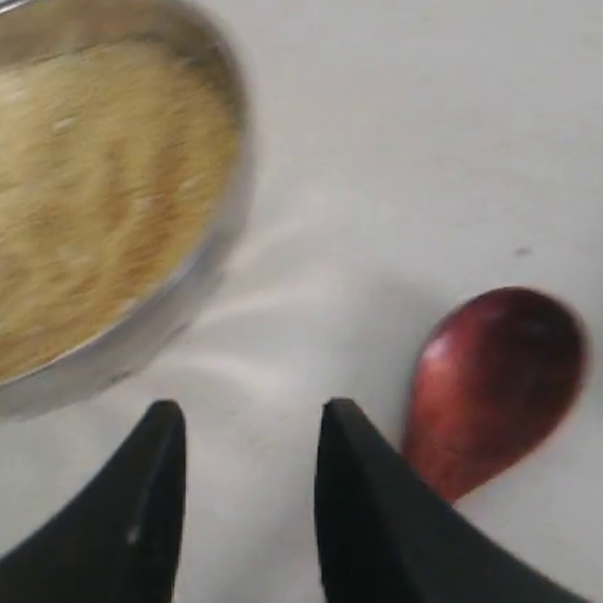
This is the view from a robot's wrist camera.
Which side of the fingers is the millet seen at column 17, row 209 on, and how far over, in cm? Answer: 7.5 cm to the left
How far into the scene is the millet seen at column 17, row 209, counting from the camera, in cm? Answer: 22.8 cm
